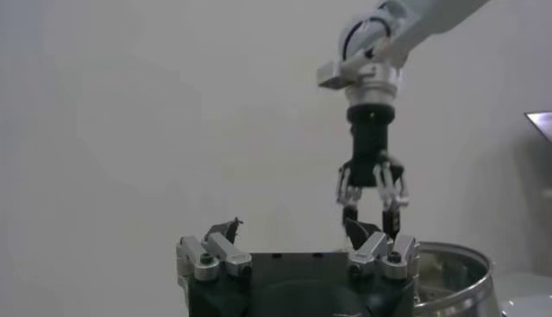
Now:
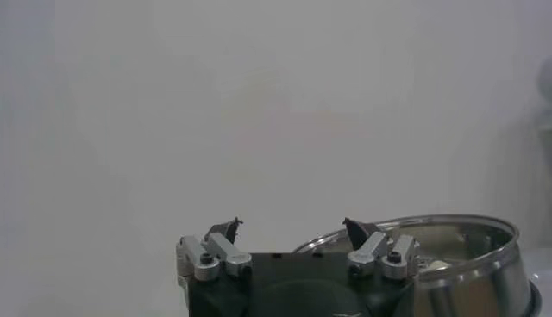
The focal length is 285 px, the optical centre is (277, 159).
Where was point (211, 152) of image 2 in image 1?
[195, 169]
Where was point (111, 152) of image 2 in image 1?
[91, 164]
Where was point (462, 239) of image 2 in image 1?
[440, 267]
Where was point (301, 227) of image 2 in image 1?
[283, 247]
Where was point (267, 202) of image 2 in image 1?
[250, 221]
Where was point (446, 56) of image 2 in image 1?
[429, 82]
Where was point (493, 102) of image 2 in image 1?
[474, 128]
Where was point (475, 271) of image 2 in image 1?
[452, 308]
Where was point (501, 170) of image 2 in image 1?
[480, 194]
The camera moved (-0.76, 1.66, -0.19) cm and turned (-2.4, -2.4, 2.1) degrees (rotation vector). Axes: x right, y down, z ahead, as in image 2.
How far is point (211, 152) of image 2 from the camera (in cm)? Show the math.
Same point in image 1: (195, 169)
Lens distortion: small
With the camera's turn undone = (195, 169) rotated by (2.4, 2.4, -2.1) degrees = (208, 160)
Parallax in y = 160 - 152 = 8 px, too small to triangulate
Depth by eye ≈ 67.8 cm
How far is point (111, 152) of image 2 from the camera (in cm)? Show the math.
Same point in image 1: (91, 164)
Lens distortion: small
With the camera's turn undone = (91, 164) rotated by (2.4, 2.4, -2.1) degrees = (108, 159)
Parallax in y = 159 - 152 = 7 px, too small to triangulate
Depth by eye ≈ 63.8 cm
